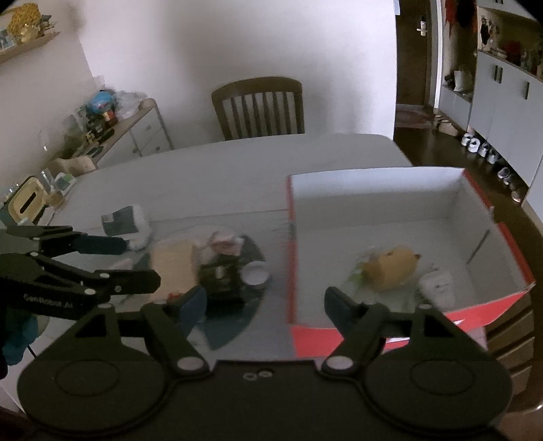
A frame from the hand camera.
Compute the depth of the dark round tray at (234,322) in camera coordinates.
318 mm
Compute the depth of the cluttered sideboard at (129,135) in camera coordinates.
972 mm
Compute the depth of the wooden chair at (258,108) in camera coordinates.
1189 mm
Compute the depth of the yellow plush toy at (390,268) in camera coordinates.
276 mm
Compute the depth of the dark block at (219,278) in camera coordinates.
333 mm
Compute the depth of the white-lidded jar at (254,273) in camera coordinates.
352 mm
